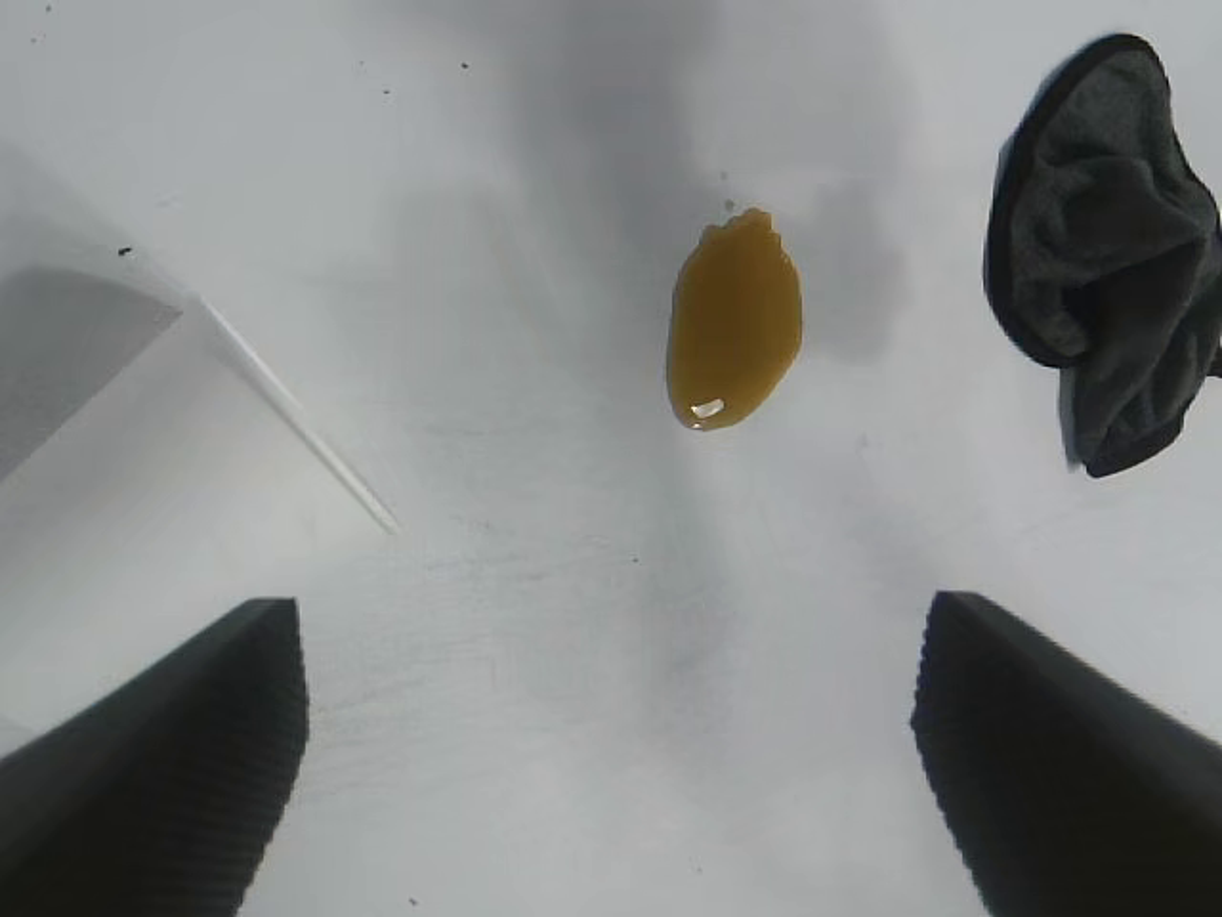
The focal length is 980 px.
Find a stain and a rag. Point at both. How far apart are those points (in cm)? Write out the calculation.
Stain: at (734, 319), depth ≈ 32.4 cm
Rag: at (1112, 247), depth ≈ 36.4 cm
Offset in the image plane ≈ 14.6 cm
Depth offset = 36.4 - 32.4 = 4.0 cm
Distance = √(offset in the image plane² + depth offset²) = √(14.6² + 4.0²) = 15.1 cm
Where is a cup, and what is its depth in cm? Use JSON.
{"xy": [86, 342], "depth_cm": 23.4}
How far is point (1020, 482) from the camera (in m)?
0.39
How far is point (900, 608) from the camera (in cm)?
37.2
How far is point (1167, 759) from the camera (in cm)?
8.2
